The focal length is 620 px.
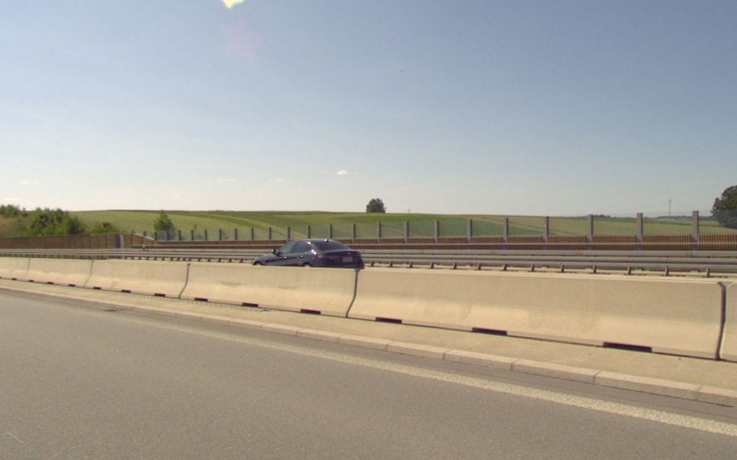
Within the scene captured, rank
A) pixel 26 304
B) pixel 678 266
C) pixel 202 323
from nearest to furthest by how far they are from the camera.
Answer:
pixel 202 323
pixel 26 304
pixel 678 266

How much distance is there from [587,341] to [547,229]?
58.5 feet

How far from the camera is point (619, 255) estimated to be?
22.0 meters

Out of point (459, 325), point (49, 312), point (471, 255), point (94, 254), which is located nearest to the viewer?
point (459, 325)

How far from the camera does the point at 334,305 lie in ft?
36.1

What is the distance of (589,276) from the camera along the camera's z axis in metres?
23.0

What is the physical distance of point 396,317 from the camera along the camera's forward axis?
9.73 meters

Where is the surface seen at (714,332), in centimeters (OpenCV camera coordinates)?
(372, 108, 628)

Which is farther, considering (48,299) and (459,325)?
(48,299)

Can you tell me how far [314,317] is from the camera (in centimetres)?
1114

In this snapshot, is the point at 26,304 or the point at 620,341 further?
the point at 26,304

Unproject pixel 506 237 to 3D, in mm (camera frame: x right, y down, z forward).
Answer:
(5933, 315, 25963)

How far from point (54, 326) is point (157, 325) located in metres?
2.16

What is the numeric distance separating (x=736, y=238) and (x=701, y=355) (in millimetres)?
15695

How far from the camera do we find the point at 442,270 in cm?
1687

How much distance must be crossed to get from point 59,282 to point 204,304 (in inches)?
376

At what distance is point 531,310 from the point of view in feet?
26.2

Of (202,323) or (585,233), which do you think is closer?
(202,323)

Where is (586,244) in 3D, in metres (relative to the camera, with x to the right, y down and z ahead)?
(8.43, 0.55, 23.08)

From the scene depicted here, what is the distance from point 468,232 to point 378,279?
17765 millimetres

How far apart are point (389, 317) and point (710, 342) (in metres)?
4.92

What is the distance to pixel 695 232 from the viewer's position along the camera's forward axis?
20.0 meters

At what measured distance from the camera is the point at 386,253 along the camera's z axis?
3116 centimetres
